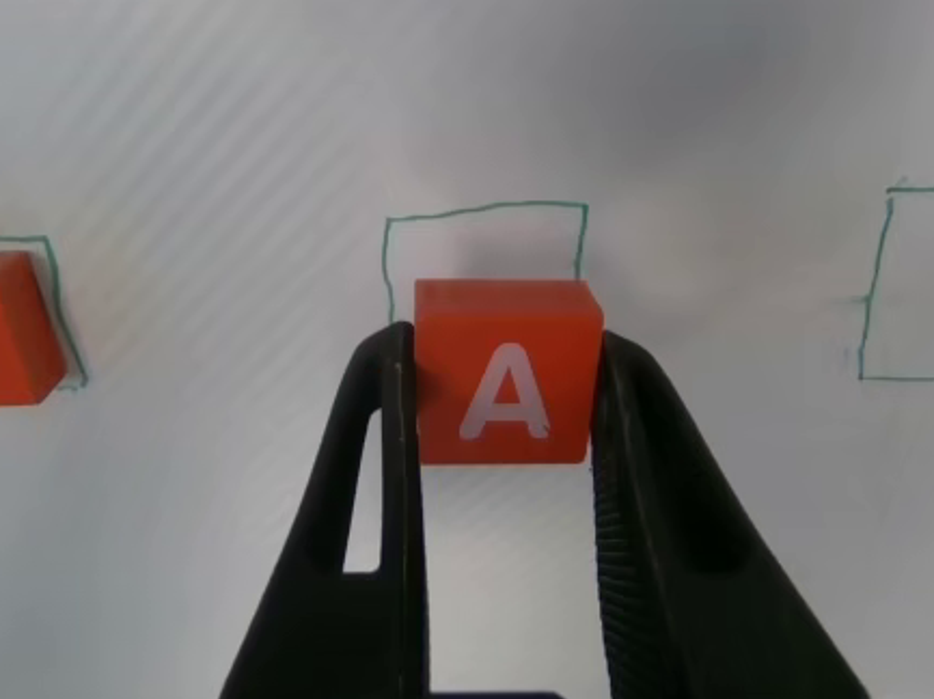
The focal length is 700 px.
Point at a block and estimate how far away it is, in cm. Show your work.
Position in the image: (510, 331)
Opposite edges: (509, 281), (509, 462)
Apparent size = 462 − 281 = 181 px
Actual size ≈ 3.1 cm
Distance from the camera = focal length × actual size ÷ apparent size = 700 × 3.1 ÷ 181 = 12.0 cm
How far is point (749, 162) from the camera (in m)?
0.142
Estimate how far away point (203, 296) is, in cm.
15.2
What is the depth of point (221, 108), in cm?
13.3
